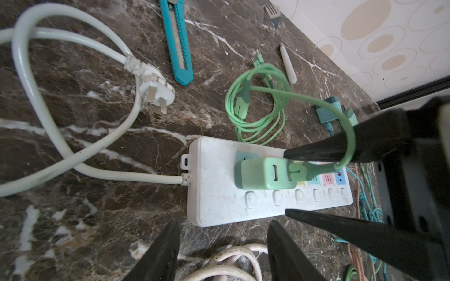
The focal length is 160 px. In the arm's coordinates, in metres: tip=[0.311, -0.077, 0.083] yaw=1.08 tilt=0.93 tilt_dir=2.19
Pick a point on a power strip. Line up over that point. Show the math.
Power strip: at (219, 204)
Going straight down, the gripper lands at: (189, 221)
Gap right in the image ≈ 0.025 m
Gap up in the image ≈ 0.013 m
Image right, in the arm's axes = (cos(yaw), sin(yaw)) = (cos(1.08), sin(1.08)) = (0.471, 0.882)
Image up, in the arm's axes = (-sin(yaw), cos(yaw)) = (-0.882, 0.471)
Move = gap right × image right + gap up × image up = 0.025 × (0.471, 0.882) + 0.013 × (-0.882, 0.471) = (0.000, 0.028) m
Target = tip + move = (0.311, -0.077) + (0.000, 0.028) = (0.311, -0.049) m
Length of the move = √(0.000² + 0.028²) = 0.028 m
Lined up to begin with (within 0.02 m)? 0.028 ≥ 0.02, so no
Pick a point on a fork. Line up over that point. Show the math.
Fork: at (272, 10)
Going straight down, the gripper lands at: (189, 221)
Gap right in the image ≈ 0.163 m
Gap up in the image ≈ 0.383 m
Image right, in the arm's axes = (cos(yaw), sin(yaw)) = (cos(1.08), sin(1.08)) = (0.471, 0.882)
Image up, in the arm's axes = (-sin(yaw), cos(yaw)) = (-0.882, 0.471)
Move = gap right × image right + gap up × image up = 0.163 × (0.471, 0.882) + 0.383 × (-0.882, 0.471) = (-0.261, 0.324) m
Target = tip + move = (0.311, -0.077) + (-0.261, 0.324) = (0.050, 0.247) m
Length of the move = √((-0.261)² + 0.324²) = 0.416 m
Lined up to begin with (within 0.02 m)? 0.416 ≥ 0.02, so no
